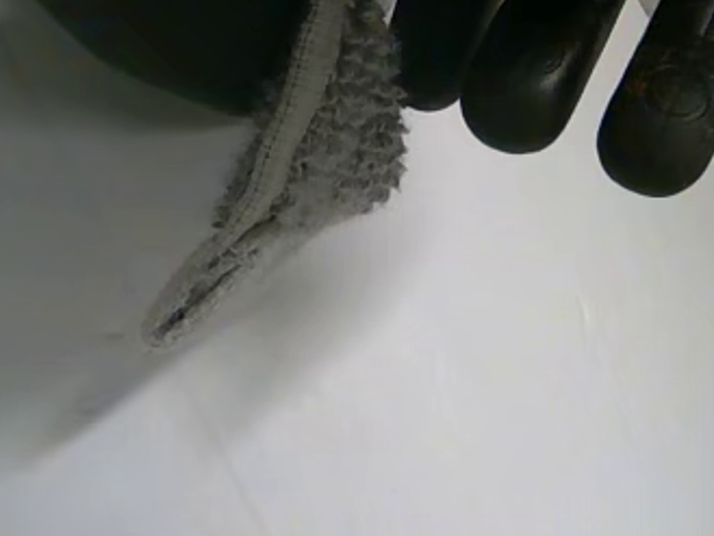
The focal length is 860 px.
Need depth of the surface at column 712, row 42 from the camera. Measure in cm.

10.8 centimetres

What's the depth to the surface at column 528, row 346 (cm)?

28.4 centimetres

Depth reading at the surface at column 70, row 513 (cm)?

15.0 centimetres

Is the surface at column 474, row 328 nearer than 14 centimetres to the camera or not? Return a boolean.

false

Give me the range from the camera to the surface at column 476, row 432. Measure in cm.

24.5 centimetres

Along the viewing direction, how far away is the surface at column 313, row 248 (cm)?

22.1 centimetres

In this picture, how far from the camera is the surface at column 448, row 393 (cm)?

24.2 centimetres

